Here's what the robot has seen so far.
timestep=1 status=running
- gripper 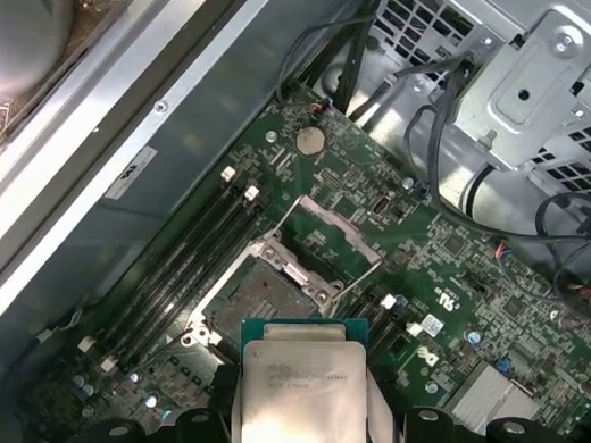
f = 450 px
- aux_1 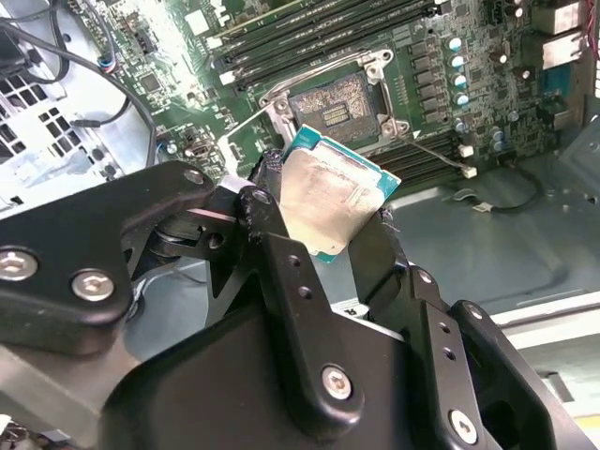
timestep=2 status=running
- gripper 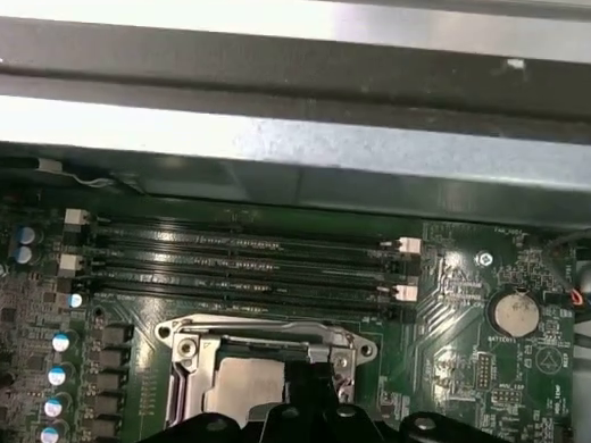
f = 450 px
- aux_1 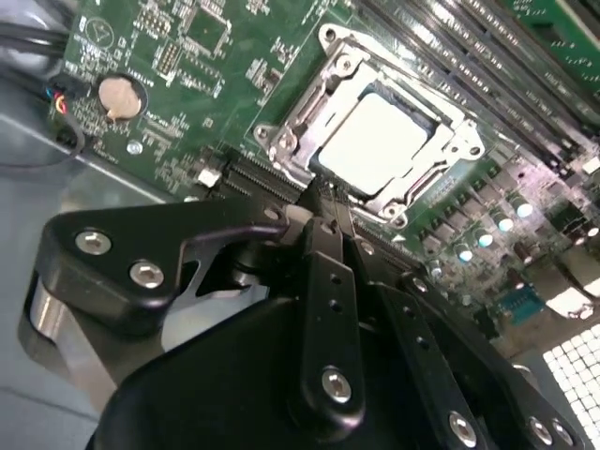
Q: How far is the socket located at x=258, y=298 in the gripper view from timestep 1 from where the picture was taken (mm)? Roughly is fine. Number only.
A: 309
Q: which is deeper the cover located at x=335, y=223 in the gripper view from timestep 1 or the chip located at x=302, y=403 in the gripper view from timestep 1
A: cover
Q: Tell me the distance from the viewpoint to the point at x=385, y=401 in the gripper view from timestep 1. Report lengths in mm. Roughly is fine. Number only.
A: 127
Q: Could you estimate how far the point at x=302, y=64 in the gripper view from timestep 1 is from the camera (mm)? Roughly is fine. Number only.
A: 321
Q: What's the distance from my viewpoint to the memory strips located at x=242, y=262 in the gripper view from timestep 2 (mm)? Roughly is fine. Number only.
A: 210
